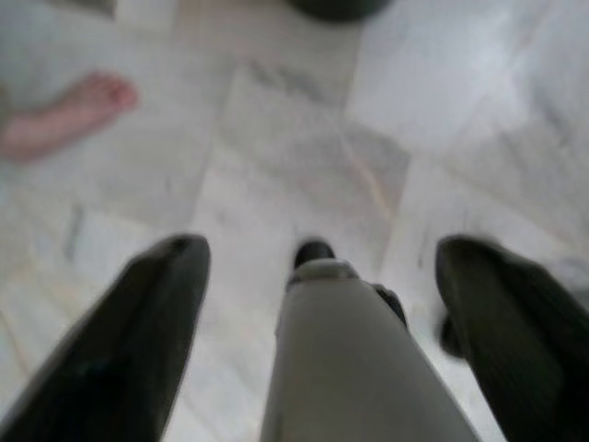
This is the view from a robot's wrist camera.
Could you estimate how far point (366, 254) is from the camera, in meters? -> roughly 0.600 meters
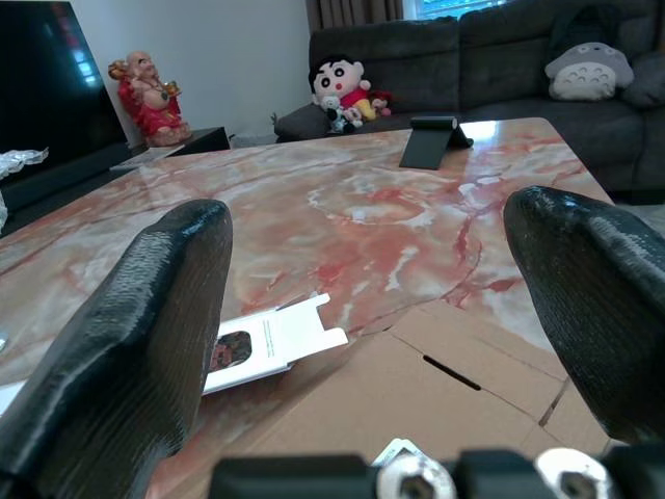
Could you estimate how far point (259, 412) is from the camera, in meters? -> roughly 0.256 meters
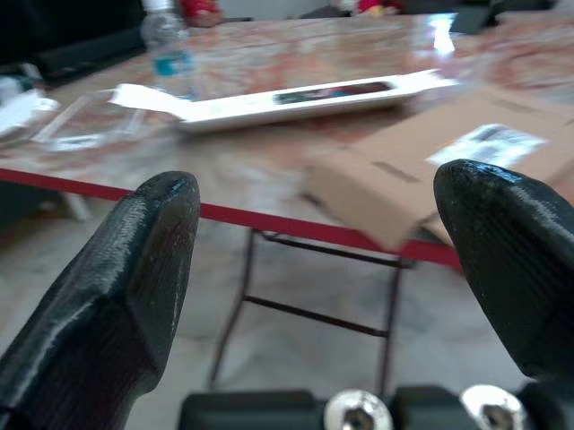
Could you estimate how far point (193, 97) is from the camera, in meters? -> roughly 0.505 meters
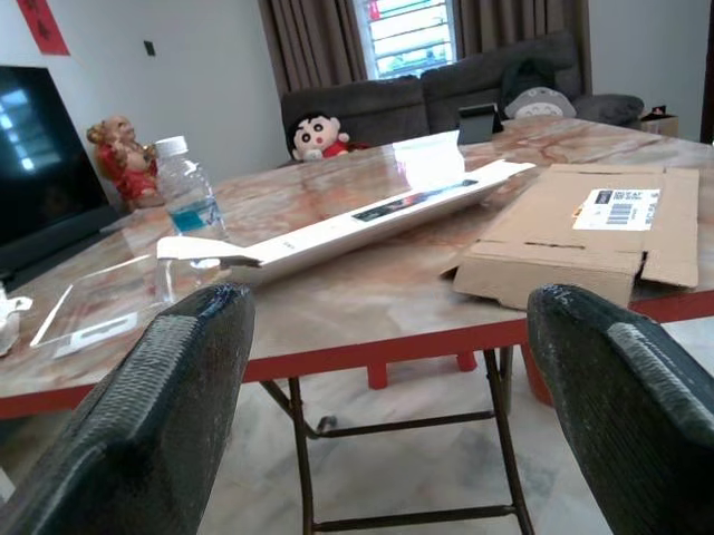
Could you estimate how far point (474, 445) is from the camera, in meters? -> roughly 1.052 meters
